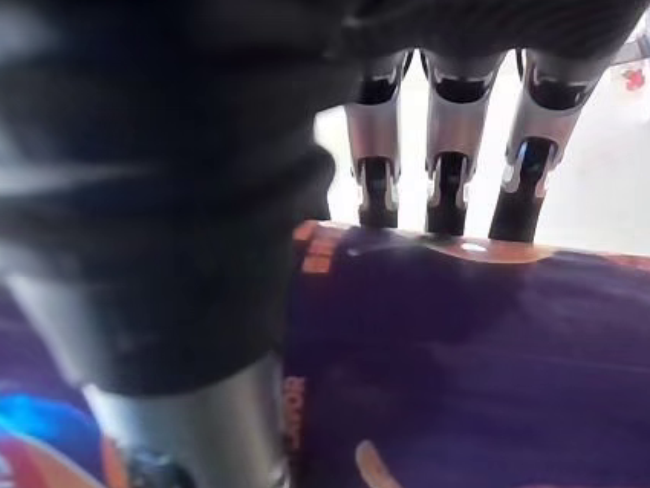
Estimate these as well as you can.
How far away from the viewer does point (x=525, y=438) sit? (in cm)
8.0 centimetres
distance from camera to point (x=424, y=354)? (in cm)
8.5 centimetres
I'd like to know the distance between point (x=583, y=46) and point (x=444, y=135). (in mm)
57 millimetres
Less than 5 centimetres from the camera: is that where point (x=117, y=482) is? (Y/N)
N
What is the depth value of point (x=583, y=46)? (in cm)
7.6 centimetres
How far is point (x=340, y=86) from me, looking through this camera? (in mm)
59 millimetres
